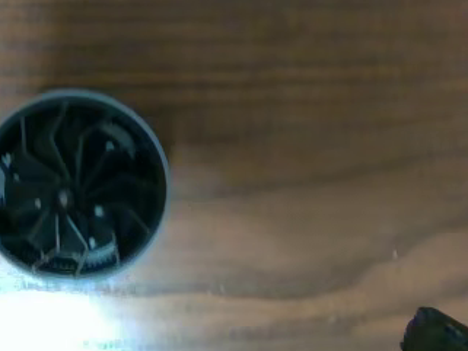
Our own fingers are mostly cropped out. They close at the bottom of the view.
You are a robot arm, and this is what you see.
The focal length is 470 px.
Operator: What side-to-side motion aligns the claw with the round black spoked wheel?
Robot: Should be 2.7 cm left.
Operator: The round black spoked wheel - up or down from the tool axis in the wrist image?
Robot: Move the hand up.
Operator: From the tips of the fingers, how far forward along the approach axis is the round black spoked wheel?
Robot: Looks like 4.0 cm.
